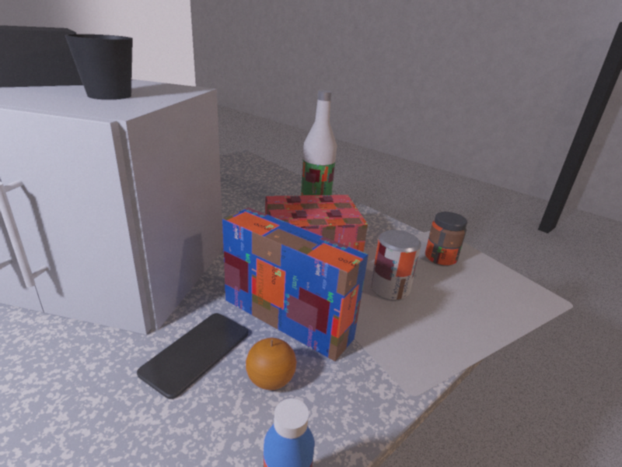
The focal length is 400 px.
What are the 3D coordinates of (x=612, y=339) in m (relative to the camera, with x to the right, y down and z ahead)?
(1.261, 0.444, 1.658)

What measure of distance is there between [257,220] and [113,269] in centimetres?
21.3

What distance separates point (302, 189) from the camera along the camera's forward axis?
3.086ft

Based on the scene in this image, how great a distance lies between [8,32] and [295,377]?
62.0 centimetres

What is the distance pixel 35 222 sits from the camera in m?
0.540

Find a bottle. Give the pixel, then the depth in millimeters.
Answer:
[319, 152], 876 millimeters

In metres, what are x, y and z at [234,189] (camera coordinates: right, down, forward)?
(-0.215, -0.123, 1.110)

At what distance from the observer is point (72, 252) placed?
0.552 meters

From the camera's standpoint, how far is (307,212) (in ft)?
2.603

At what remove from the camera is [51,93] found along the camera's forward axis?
561 mm

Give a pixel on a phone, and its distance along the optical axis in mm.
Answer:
(191, 355), 564 mm

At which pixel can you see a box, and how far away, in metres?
[294, 279], 0.567 metres

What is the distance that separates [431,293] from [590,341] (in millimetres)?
1333

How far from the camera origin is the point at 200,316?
0.647 metres

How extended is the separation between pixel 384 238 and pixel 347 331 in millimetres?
188

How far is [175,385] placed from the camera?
20.35 inches

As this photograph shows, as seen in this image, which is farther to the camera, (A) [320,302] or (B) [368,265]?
(B) [368,265]

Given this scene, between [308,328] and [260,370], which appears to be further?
[308,328]

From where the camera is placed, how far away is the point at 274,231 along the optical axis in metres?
0.586

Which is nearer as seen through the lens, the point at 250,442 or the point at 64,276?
the point at 250,442

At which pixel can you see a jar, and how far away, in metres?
(445, 238), 0.800 metres
